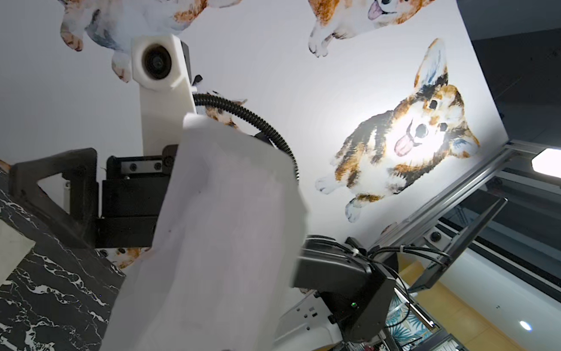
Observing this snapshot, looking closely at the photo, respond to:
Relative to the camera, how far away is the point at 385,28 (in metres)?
0.688

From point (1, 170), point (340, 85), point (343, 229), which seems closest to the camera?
point (1, 170)

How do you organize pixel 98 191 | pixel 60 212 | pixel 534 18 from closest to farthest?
pixel 60 212
pixel 98 191
pixel 534 18

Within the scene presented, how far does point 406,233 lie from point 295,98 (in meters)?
0.442

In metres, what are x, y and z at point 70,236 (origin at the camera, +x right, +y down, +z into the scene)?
(-0.119, 0.032, 0.145)

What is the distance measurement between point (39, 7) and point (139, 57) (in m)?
0.505

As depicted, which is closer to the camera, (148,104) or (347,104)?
(148,104)

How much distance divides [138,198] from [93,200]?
1.35 inches

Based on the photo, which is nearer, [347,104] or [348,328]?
[348,328]

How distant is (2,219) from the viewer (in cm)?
41.1

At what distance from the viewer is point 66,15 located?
50.3 cm

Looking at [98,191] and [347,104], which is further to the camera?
[347,104]

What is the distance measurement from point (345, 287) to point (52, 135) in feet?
2.021

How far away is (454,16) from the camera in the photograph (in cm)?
72.5

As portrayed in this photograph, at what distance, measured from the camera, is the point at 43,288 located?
0.398 meters

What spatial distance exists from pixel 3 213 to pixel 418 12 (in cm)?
89.4

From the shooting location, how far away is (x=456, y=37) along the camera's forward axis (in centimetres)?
74.0

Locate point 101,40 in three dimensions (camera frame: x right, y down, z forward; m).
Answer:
(-0.347, -0.243, 0.530)

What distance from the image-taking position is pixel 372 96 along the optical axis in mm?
720

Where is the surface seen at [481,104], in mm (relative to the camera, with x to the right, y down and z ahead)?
(475, -156, 804)

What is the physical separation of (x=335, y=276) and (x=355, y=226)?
1.433 feet

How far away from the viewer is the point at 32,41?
0.494m

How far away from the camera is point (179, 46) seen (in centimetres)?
19.7
